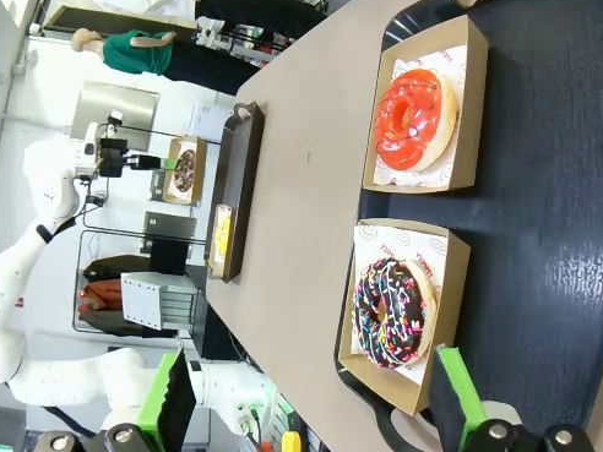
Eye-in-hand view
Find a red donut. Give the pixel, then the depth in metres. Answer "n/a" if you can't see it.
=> (413, 119), 0.376 metres
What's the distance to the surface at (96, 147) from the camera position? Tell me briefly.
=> The camera is 0.870 metres from the surface at (96, 147).
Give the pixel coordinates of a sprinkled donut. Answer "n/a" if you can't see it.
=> (394, 310)
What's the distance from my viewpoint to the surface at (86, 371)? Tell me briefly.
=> Roughly 0.921 metres.
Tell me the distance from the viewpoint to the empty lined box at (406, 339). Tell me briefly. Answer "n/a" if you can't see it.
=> n/a
